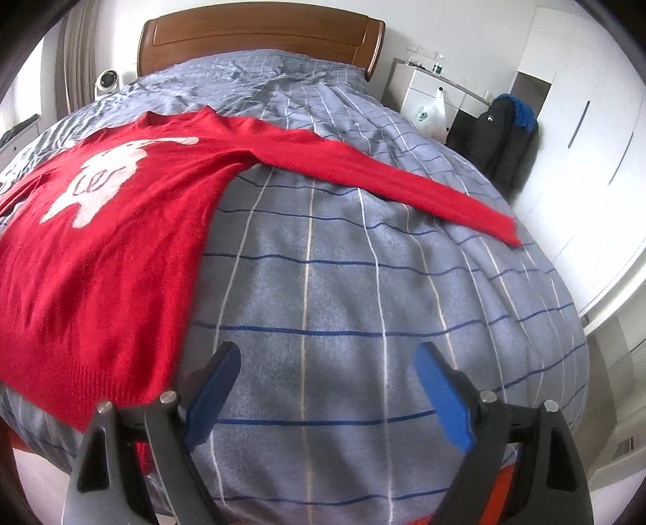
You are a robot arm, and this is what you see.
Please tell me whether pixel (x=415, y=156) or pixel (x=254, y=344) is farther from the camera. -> pixel (x=415, y=156)
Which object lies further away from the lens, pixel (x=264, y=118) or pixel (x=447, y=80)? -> pixel (x=447, y=80)
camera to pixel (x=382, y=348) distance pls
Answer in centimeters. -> 14.5
